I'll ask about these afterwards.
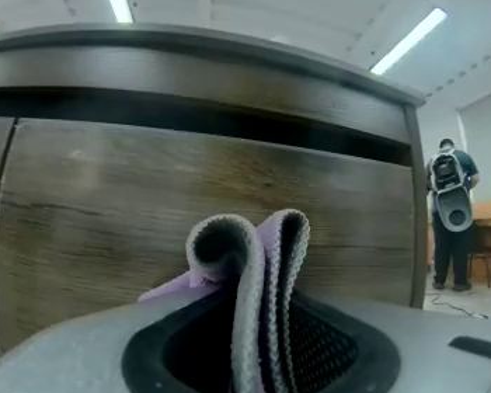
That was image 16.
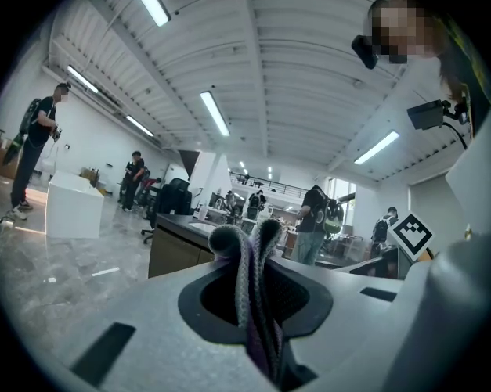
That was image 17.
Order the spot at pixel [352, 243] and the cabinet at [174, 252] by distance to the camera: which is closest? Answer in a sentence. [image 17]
Comparing the spot at pixel [352, 243] and the cabinet at [174, 252], the smaller distance from the camera belongs to the cabinet at [174, 252].
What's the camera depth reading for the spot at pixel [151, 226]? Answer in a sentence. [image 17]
In camera coordinates, the spot at pixel [151, 226] has a depth of 149.8 centimetres.
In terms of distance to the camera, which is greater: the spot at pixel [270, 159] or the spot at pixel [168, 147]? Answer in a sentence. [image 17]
Depth comparison of the spot at pixel [270, 159] and the spot at pixel [168, 147]: the farther is the spot at pixel [168, 147].
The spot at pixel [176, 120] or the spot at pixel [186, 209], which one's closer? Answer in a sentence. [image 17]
Of the spot at pixel [186, 209] and the spot at pixel [176, 120], the lower depth value goes to the spot at pixel [186, 209].
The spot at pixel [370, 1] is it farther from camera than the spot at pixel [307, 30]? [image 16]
No
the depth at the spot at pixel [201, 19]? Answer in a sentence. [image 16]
From where the picture was taken, the spot at pixel [201, 19] is about 193.6 centimetres away.
